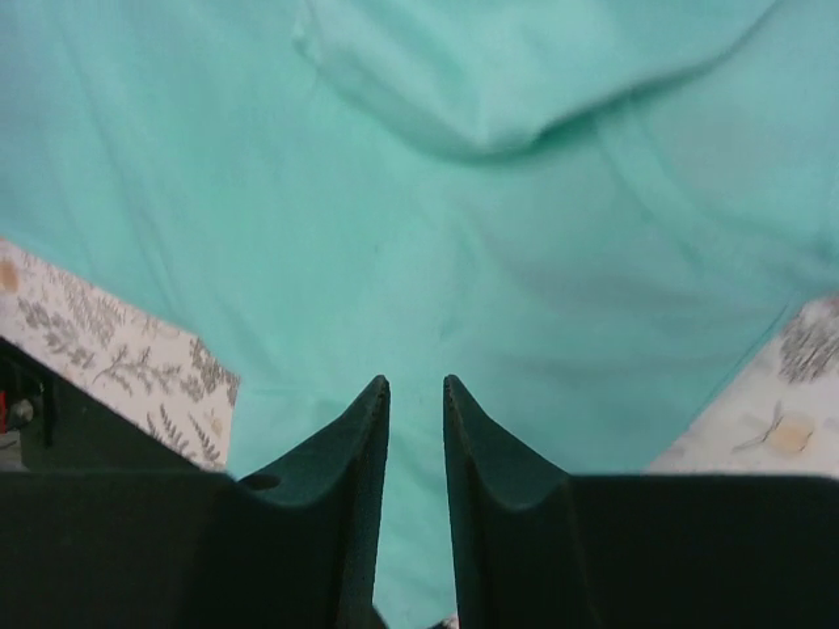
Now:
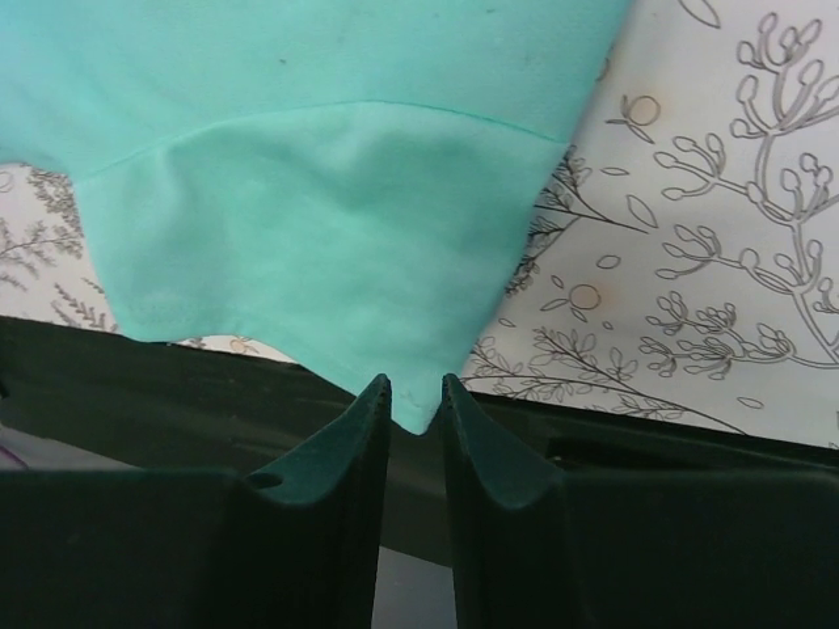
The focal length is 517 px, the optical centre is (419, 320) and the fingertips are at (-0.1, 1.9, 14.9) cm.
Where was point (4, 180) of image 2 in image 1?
[172, 331]
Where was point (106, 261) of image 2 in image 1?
[244, 441]
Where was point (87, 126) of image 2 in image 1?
[265, 352]
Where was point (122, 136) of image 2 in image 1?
[288, 373]
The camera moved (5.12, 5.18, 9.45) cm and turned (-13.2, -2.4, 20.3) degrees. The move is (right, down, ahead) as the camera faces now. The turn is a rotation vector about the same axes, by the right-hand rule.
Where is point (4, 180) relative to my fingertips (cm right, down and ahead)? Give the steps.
Same point in image 1: (172, 331)
Lens distortion: small
With the camera's turn undone = (172, 331) rotated by (13.2, 2.4, -20.3) degrees = (195, 295)
Disparity in x = 195 - 4 = 191 px
Pixels from centre = 195 - 419 = -224 px
Depth = (focal length * move right - pixels from centre * move ahead) / disparity = (517 * 5.12 - (-224) * 9.45) / 191 = (2647.04 - (-2116.8)) / 191 = 4763.84 / 191 = 24.9 cm
Right of the camera: about -20.3 cm
Down from the camera: about -6.9 cm
Offset = (right, down, depth) - fingertips = (-20.3, -6.9, 24.9) - (-0.1, 1.9, 14.9) = (-20.2, -8.8, 10.0) cm
Between the fingers? no
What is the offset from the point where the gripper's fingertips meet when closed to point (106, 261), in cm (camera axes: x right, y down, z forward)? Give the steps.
Same point in image 1: (244, 441)
Lens distortion: small
With the camera's turn undone = (244, 441) rotated by (13.2, 2.4, -20.3) degrees = (303, 368)
Disparity in x = 303 - 106 = 197 px
Pixels from centre = 303 - 419 = -116 px
Depth = (focal length * move right - pixels from centre * move ahead) / disparity = (517 * 5.12 - (-116) * 9.45) / 197 = (2647.04 - (-1096.2)) / 197 = 3743.24 / 197 = 19.0 cm
Right of the camera: about -11.7 cm
Down from the camera: about -2.2 cm
Offset = (right, down, depth) - fingertips = (-11.7, -2.2, 19.0) - (-0.1, 1.9, 14.9) = (-11.6, -4.1, 4.1) cm
Between the fingers? no
